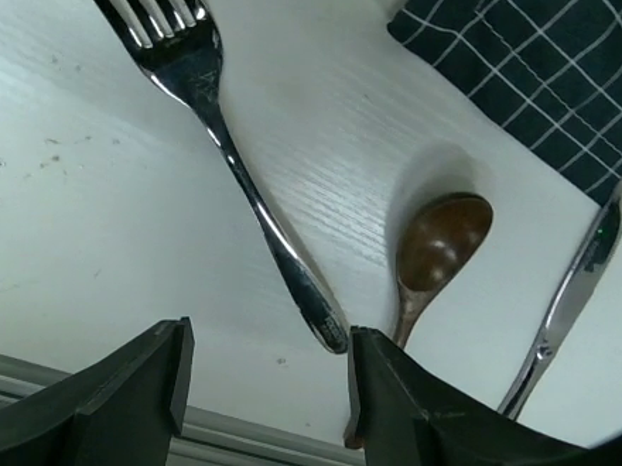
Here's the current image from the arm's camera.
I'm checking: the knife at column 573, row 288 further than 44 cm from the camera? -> no
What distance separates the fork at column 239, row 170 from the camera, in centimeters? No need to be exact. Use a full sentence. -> The fork at column 239, row 170 is at a depth of 19 cm.
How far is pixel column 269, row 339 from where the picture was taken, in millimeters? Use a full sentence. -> Relative to the camera, pixel column 269, row 339 sits at a depth of 240 mm.
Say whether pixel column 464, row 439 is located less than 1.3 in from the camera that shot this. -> no
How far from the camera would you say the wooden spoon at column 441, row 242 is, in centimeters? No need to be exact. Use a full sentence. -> The distance between the lens and the wooden spoon at column 441, row 242 is 20 cm.
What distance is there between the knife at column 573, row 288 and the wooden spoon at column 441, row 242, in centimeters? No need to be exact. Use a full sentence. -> The knife at column 573, row 288 and the wooden spoon at column 441, row 242 sit about 8 cm from each other.
